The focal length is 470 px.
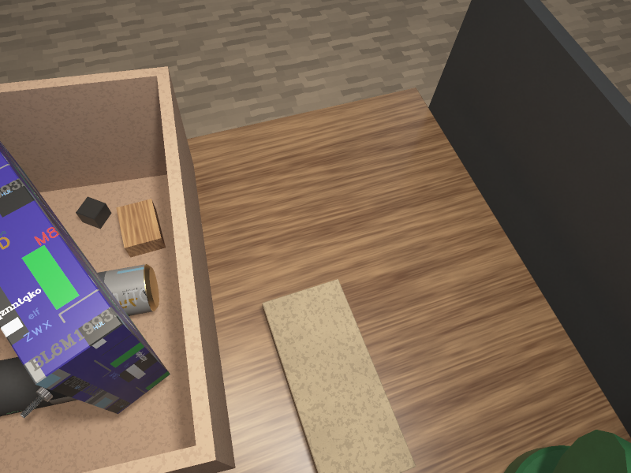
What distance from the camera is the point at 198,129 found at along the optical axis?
1.594 m

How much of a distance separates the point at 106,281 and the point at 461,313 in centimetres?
40.5

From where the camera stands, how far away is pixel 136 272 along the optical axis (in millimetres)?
499

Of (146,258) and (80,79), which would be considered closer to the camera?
(80,79)

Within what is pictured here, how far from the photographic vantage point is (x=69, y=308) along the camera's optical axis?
289 millimetres

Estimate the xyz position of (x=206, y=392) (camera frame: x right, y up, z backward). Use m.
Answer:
(-0.079, -0.113, -0.337)

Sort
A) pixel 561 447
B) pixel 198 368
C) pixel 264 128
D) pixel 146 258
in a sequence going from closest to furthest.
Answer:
pixel 198 368
pixel 561 447
pixel 146 258
pixel 264 128

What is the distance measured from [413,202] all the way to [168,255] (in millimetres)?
326

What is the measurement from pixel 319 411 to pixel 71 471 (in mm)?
248

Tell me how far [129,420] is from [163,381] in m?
0.048

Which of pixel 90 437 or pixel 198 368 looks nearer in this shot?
pixel 198 368

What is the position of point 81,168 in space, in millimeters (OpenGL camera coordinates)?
(-287, 84, -573)

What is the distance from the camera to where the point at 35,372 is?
271 mm

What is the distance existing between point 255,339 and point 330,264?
13.0 centimetres

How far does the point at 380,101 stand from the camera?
71.6cm

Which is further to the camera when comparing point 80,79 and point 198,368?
point 80,79

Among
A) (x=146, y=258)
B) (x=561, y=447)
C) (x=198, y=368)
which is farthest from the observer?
(x=146, y=258)

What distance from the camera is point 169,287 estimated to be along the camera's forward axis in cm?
54.7

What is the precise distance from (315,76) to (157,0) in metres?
0.746

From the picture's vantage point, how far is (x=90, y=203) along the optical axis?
564 millimetres

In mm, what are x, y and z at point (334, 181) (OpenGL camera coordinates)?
(26, 75, -639)

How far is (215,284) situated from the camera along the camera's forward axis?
557mm

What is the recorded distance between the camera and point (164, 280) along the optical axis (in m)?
0.551
